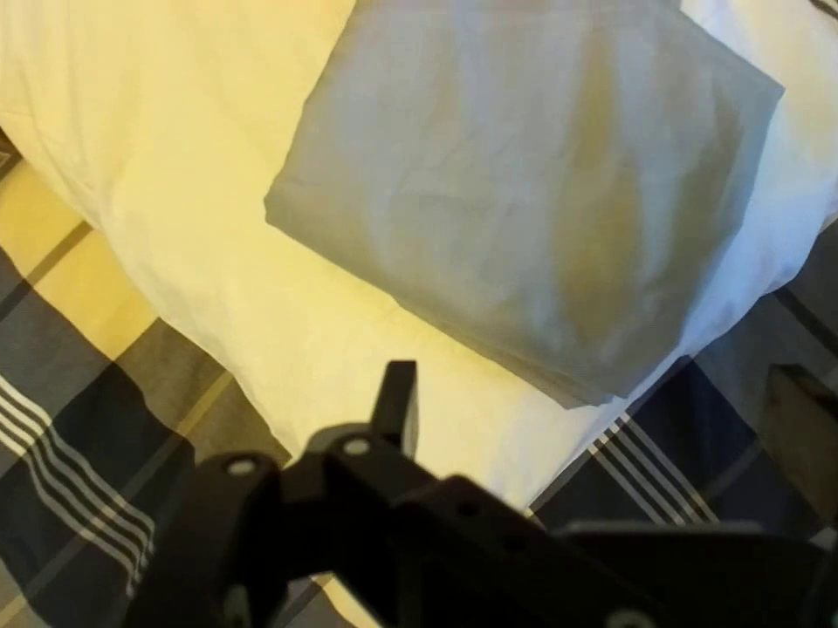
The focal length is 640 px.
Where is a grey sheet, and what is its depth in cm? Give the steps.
Pixel: (517, 175)
Endpoints: (333, 52), (718, 258)
Span in the image = sqrt((718 - 333)**2 + (258 - 52)**2) = 437 px
Real span ~ 20.6 cm
Depth = focal length * real span / span in the image = 640 * 20.6 / 437 = 30.2 cm
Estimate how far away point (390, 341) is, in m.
0.369
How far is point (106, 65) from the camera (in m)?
0.378
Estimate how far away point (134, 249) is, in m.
0.395
